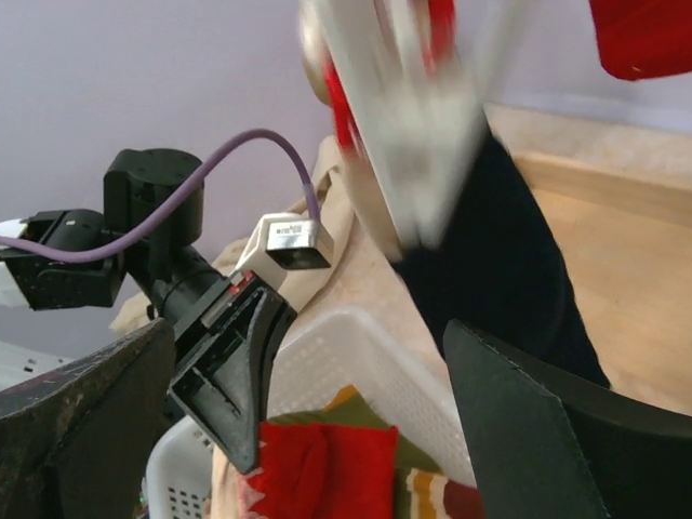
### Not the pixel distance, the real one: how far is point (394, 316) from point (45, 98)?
56.2 centimeters

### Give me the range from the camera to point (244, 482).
29.3 centimeters

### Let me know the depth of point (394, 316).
59.1 centimeters

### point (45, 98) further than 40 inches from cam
No

